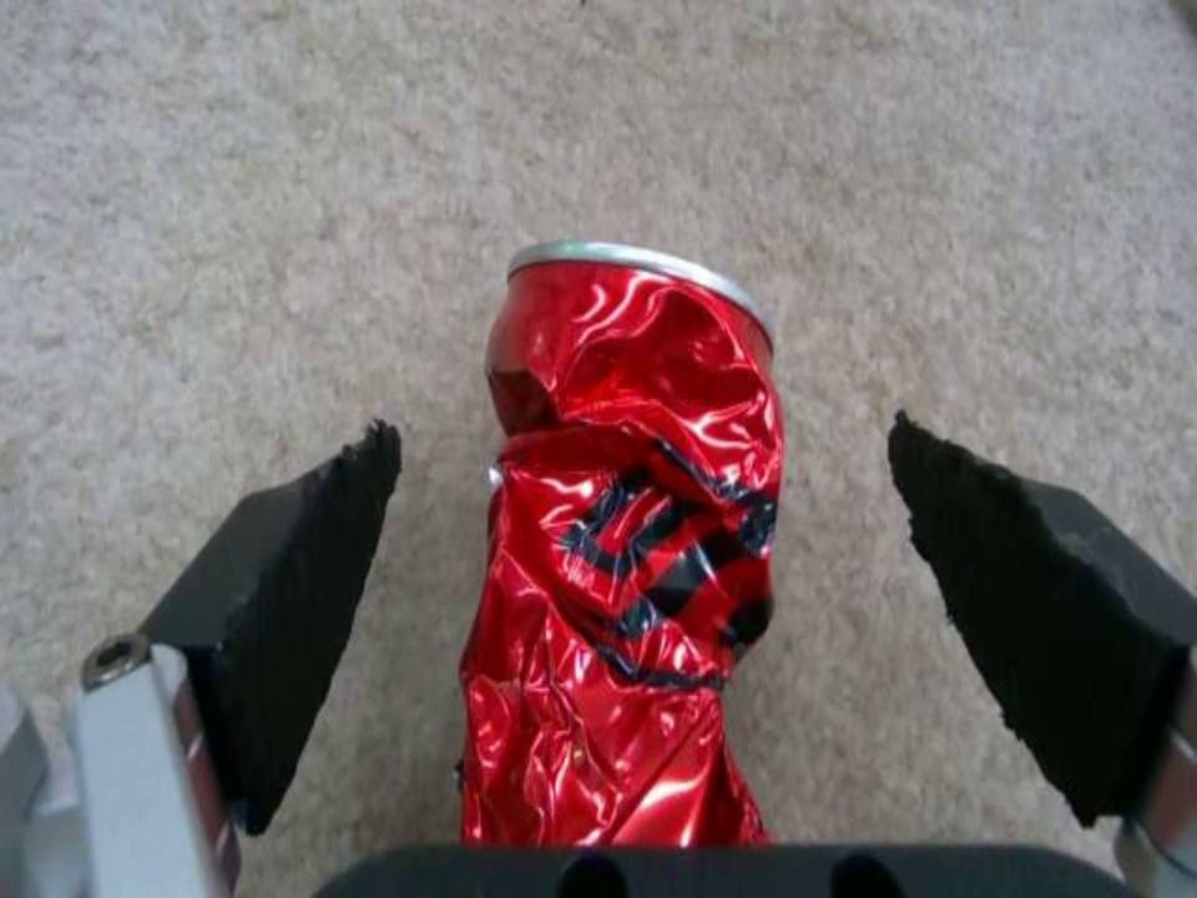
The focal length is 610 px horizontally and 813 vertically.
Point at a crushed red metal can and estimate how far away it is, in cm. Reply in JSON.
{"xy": [622, 550], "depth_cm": 9.4}
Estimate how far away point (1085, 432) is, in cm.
16.0
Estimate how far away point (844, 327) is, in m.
0.17
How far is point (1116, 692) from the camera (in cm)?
7.6
